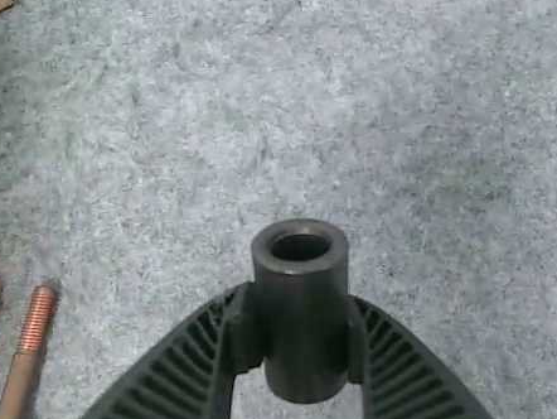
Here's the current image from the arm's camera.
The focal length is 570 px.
**Question:** Please report the distance between the lens and the surface at (236, 42).
**Answer:** 0.289 m

**Question:** quick q: the surface at (107, 377) under 0.6 m from the cam?
**Answer:** yes

**Question:** Camera distance of the surface at (114, 35)?
**Answer:** 0.301 m

**Question:** Distance of the surface at (266, 150) from the lens?
**Answer:** 0.272 m

**Question:** camera to the surface at (226, 62) distance pls
**Answer:** 0.287 m

**Question:** Now determine: the surface at (497, 126) or the surface at (8, 107), which is farther from the camera?
**Answer:** the surface at (8, 107)

